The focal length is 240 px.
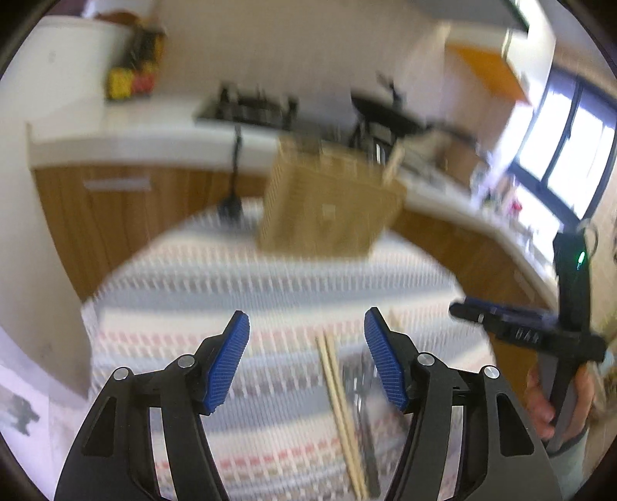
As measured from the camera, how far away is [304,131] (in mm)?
512

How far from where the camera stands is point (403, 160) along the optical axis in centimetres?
74.7

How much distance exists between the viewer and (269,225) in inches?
11.78

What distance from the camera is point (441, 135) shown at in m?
1.061

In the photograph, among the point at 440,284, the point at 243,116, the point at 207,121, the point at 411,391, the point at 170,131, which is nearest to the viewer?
the point at 411,391

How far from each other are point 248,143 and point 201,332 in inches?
11.06

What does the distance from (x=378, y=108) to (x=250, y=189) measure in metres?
0.477

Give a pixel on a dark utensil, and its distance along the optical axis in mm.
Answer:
[362, 416], 202 mm

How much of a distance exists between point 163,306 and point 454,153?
1.298 m

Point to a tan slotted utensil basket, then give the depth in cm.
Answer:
[328, 208], 29.3 cm

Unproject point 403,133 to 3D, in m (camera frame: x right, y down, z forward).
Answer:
(0.295, -0.380, 0.625)

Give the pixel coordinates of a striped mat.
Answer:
[231,278]

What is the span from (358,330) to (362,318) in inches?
0.86

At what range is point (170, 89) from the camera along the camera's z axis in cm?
60.1

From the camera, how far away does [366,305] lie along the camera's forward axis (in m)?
0.321

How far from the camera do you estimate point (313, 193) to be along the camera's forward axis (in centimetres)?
27.3

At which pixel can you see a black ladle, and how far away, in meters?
[233,185], 0.345 meters

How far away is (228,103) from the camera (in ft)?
1.681

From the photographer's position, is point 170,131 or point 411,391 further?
point 170,131

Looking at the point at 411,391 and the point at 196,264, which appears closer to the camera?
the point at 411,391

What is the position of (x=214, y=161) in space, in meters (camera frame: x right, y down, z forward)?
(-0.149, -0.149, 0.334)
